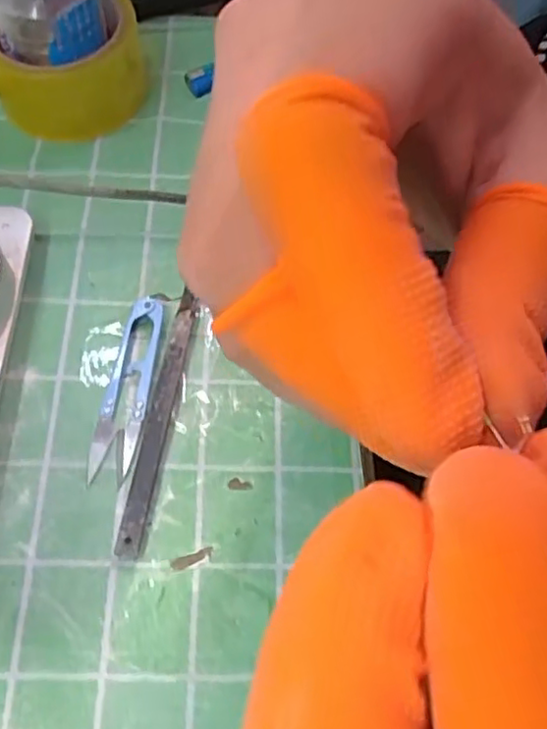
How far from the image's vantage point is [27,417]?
332 mm

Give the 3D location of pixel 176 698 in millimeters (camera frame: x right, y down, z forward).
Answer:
(-42, 143, 275)

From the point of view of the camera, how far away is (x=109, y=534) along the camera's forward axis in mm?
306

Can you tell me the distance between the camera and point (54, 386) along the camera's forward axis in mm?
342

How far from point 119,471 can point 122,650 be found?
3.26 inches

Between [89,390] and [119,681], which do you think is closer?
[119,681]

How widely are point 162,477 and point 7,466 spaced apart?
77 mm

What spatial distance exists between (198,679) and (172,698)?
1.3 cm

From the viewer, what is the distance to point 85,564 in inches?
11.85

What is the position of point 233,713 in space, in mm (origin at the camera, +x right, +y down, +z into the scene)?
(-17, 149, 275)

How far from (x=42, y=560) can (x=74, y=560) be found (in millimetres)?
15

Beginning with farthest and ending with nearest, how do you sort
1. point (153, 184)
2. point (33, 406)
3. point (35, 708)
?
point (153, 184) → point (33, 406) → point (35, 708)

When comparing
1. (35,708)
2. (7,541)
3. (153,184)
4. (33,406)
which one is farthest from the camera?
(153,184)

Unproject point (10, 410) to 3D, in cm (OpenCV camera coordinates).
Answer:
(-13.6, 2.4, 33.3)

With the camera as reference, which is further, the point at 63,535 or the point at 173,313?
the point at 173,313

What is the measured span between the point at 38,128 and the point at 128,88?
6.3cm

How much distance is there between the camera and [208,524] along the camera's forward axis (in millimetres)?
313

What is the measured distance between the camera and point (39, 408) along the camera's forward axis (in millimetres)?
335

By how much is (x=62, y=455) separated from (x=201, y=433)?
0.232ft

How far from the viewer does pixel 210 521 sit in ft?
1.031

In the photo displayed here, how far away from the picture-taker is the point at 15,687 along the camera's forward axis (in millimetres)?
274

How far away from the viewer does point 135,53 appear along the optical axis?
0.419 metres

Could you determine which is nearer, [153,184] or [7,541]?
[7,541]
